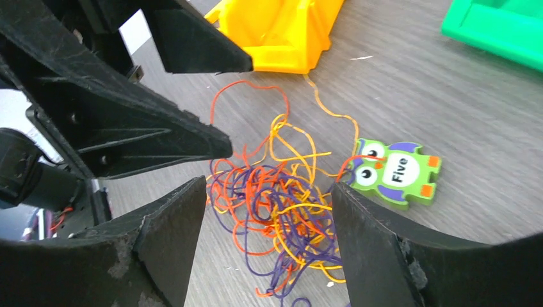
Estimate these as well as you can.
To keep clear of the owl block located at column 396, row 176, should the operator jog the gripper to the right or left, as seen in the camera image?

left

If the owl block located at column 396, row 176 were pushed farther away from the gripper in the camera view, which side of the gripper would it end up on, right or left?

right

